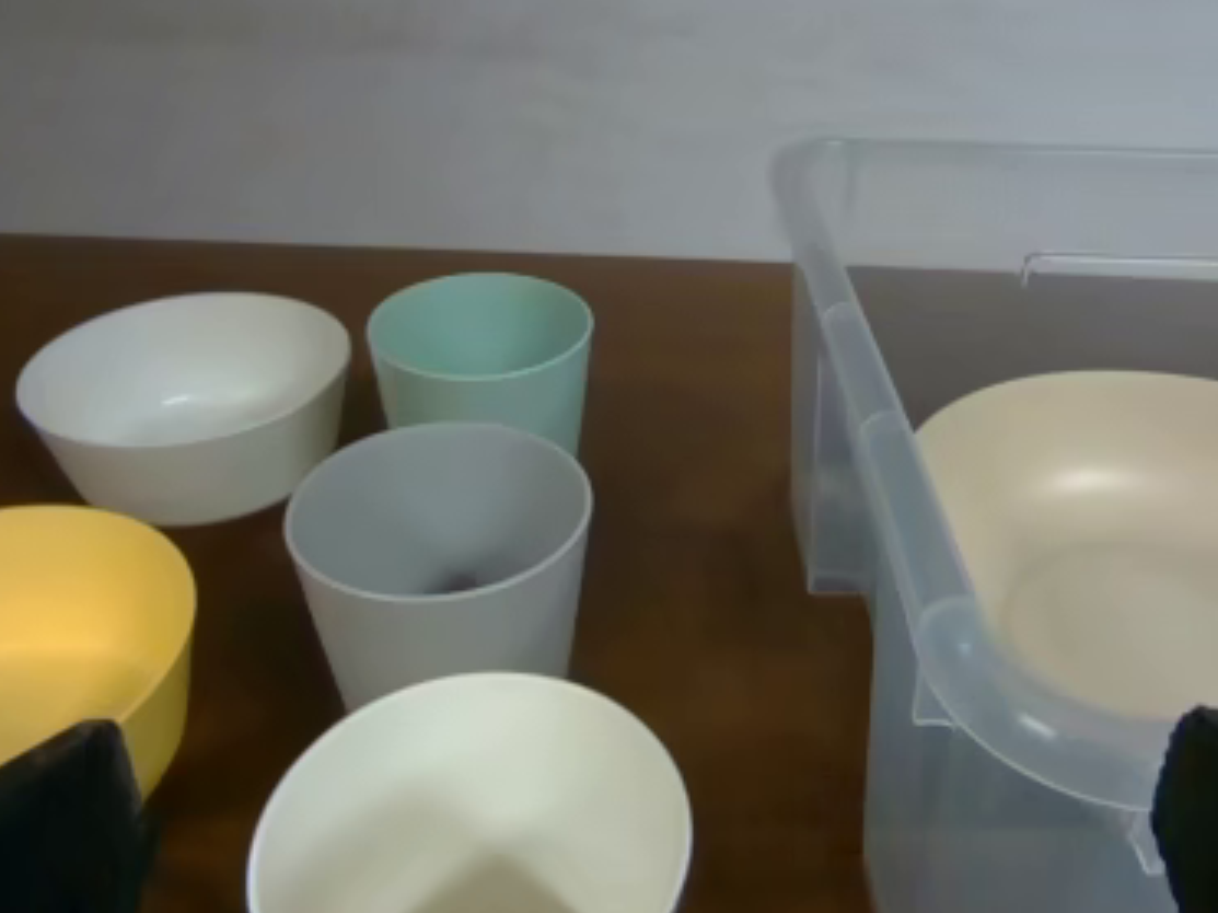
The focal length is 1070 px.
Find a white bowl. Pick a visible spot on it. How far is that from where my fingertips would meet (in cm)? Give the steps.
Where the fingertips would meet: at (654, 774), depth ~ 9.5 cm
White bowl: at (182, 395), depth ~ 45.1 cm
Ahead = object depth - fingertip depth = 45.1 - 9.5 = 35.6 cm
Right of the fingertips ~ -20.4 cm
Down from the fingertips ~ -3.4 cm
Distance = sqrt(ahead**2 + right**2 + down**2) = sqrt(35.6**2 + (-20.4)**2 + (-3.4)**2) = 41.2 cm
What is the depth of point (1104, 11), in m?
0.561
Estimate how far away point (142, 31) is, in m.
0.583
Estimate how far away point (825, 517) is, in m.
0.369
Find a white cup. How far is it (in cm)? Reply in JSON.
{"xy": [474, 822], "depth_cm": 23.2}
